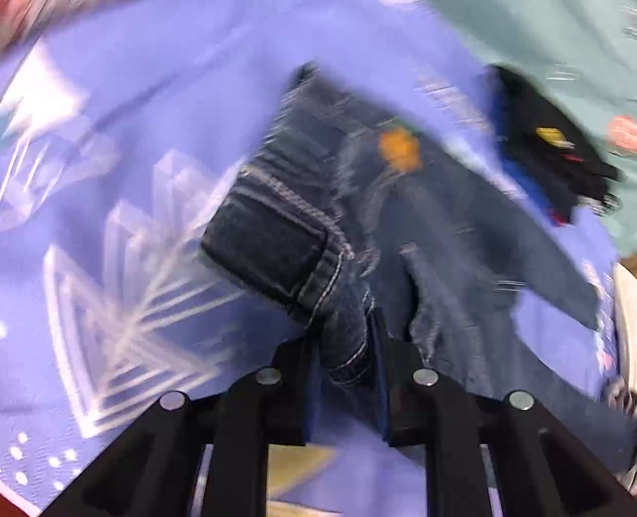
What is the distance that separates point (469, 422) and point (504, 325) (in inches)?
12.43

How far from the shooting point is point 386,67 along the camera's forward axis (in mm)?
353

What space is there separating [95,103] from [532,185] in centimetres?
57.0

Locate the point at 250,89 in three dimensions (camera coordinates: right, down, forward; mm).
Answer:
(-63, -149, 249)

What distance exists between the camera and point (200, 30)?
0.239 m

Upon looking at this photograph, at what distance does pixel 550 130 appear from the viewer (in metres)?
0.375

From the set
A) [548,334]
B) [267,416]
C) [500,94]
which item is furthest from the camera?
[500,94]

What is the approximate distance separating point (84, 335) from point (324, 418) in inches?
5.67

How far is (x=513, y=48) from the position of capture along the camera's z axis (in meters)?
0.441

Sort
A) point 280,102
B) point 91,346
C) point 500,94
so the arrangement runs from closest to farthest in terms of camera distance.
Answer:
point 91,346 < point 280,102 < point 500,94

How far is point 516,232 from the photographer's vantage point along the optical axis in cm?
40.4

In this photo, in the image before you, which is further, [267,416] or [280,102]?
[280,102]

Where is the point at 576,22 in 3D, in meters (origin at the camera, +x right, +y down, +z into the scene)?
(0.499, -0.458, 0.324)

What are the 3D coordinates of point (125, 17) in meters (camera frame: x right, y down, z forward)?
(-0.188, -0.216, 0.187)

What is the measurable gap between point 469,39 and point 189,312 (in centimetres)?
68.0

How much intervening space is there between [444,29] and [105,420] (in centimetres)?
75.1

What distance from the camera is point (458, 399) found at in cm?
6.5

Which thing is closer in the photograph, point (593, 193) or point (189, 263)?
point (189, 263)

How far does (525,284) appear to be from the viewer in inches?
14.87

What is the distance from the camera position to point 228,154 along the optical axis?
0.217m

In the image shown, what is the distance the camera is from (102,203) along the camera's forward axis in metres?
0.156

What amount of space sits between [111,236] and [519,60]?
725mm
